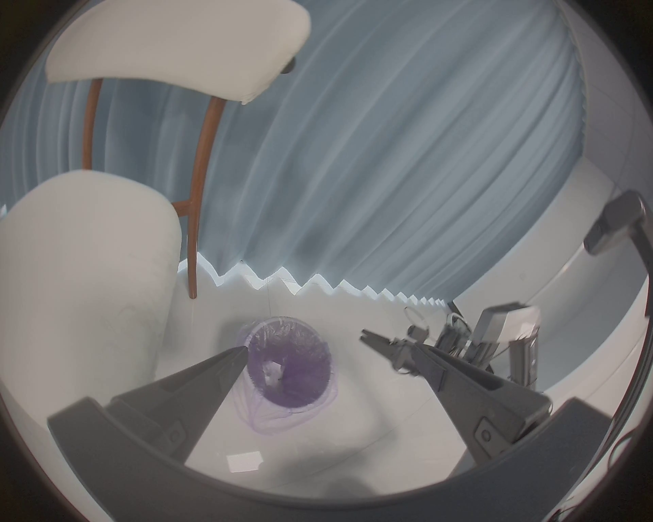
- If I'm looking through this camera, how far away is the spot at pixel (264, 394) (mm)?
- Roughly 316 mm from the viewpoint.
- Quick one: depth of the spot at pixel (434, 306) (mm)?
- 1678 mm from the camera.
- Figure out whether the spot at pixel (253, 352) or the spot at pixel (416, 169) is nearer the camera.
- The spot at pixel (253, 352) is closest.
- Find the distance between the spot at pixel (420, 136) and the camera. Report lengths in mm.
- 463 mm or so.
- Distance from camera to the spot at pixel (441, 249): does it exceed 2000 mm? True or false?
- False
